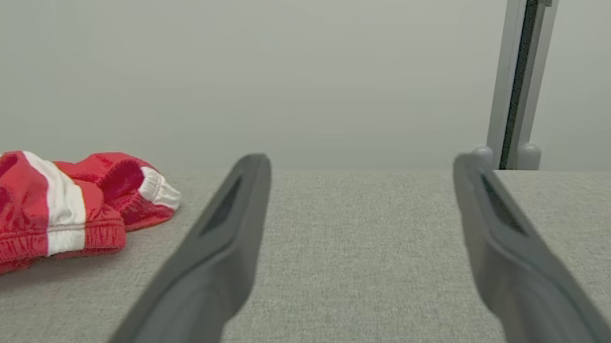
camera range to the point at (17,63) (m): 0.735
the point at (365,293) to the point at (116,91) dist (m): 0.583
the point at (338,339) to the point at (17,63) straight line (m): 0.681
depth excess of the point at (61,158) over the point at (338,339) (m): 0.531
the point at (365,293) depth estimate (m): 0.292
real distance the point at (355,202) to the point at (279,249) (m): 0.087
